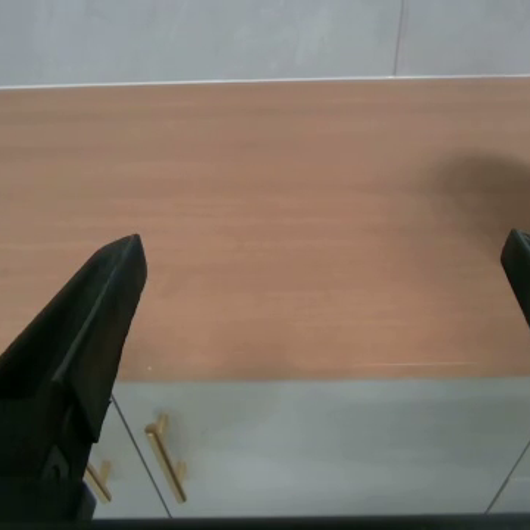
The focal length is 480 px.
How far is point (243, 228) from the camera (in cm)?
49.9
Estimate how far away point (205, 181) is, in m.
0.570
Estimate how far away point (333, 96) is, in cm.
76.7
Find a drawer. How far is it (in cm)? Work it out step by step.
Location: (295, 448)
Edge pixels: (139, 450), (524, 445)
Size in pixels = √((524 − 139)² + (450 − 445)²) = 385 px
Physical size ≈ 40.1 cm
Depth = focal length × physical size / size in pixels = 480 × 40.1 / 385 = 50.0 cm
